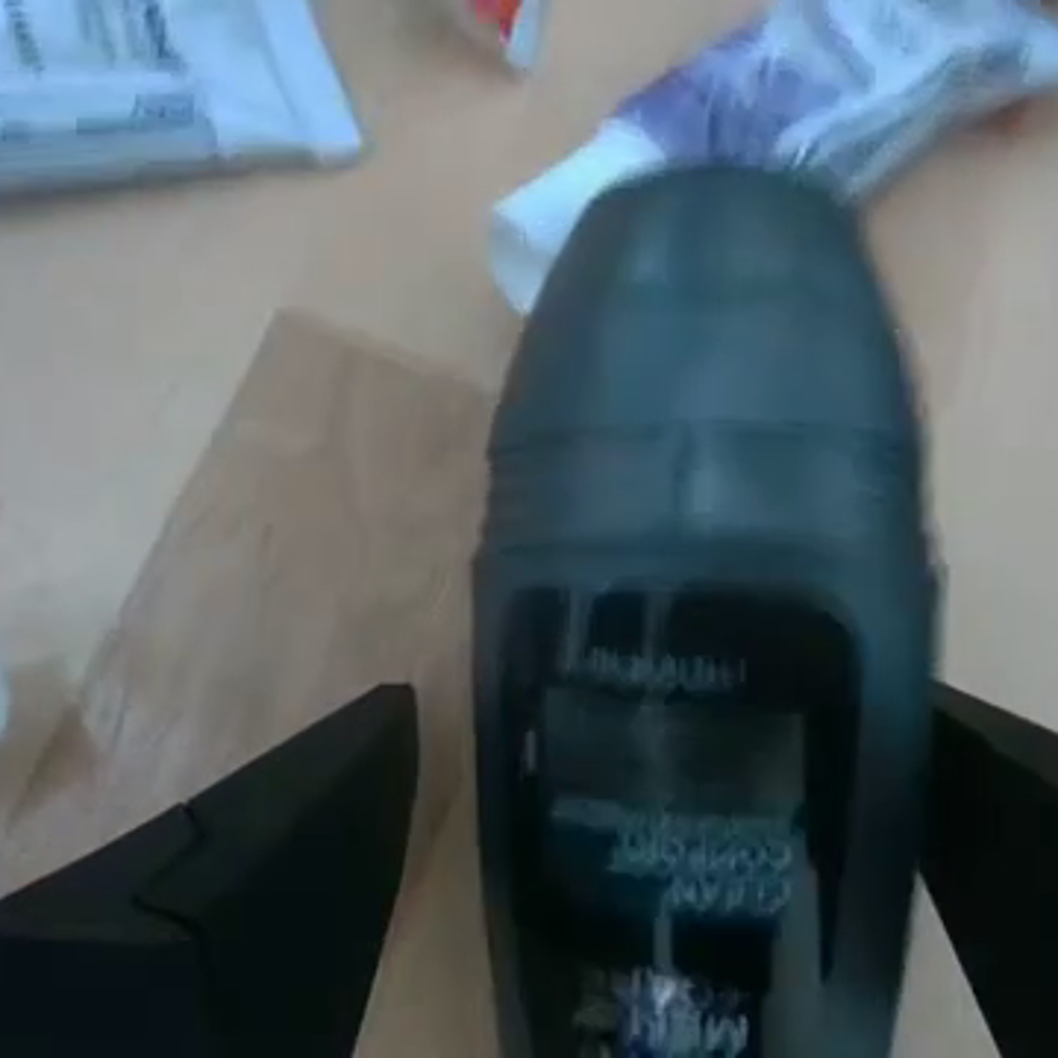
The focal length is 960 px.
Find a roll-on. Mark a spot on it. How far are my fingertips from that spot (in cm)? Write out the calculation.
Where the fingertips would meet: at (664, 704), depth ≈ 11.0 cm
Roll-on: at (703, 559), depth ≈ 7.8 cm
Ahead = object depth − fingertip depth = 7.8 − 11.0 = -3.2 cm
Right of the fingertips ≈ 0.0 cm
Down from the fingertips ≈ -1.7 cm
Distance = √(ahead² + right² + down²) = √((-3.2)² + 0.0² + (-1.7)²) = 3.6 cm
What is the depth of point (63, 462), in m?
0.118
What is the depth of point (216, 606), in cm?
11.6
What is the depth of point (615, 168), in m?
0.118
